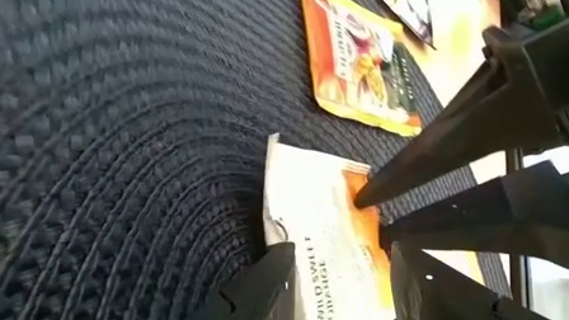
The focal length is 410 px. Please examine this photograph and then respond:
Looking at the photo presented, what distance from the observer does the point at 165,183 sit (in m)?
0.109

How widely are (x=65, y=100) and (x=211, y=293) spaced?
6.0 cm

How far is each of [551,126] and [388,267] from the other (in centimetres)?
7.3

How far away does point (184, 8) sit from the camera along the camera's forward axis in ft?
0.432

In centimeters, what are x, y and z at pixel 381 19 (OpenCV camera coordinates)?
(5.2, -7.4, 22.2)

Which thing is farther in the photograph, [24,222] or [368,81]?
[368,81]

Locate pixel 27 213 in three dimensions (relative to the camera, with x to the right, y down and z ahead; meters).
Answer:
(-0.053, 0.011, 0.085)

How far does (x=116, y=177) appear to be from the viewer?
0.330 feet

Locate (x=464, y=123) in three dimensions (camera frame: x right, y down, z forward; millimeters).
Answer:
(55, -11, 126)

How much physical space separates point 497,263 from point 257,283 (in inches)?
8.53

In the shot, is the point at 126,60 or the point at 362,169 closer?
the point at 126,60

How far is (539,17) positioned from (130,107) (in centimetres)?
11.1

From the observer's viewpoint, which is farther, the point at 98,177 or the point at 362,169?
the point at 362,169

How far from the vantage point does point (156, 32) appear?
0.122 meters

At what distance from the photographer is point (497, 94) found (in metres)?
0.117

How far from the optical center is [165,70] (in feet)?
0.394

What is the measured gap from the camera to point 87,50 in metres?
0.106

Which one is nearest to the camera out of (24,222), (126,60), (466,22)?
(24,222)

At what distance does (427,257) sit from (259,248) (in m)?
0.051

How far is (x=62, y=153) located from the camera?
9.4 cm

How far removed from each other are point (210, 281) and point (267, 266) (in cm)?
2.8

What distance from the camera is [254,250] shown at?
121mm

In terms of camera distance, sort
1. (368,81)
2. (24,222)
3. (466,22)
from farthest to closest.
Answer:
(466,22)
(368,81)
(24,222)
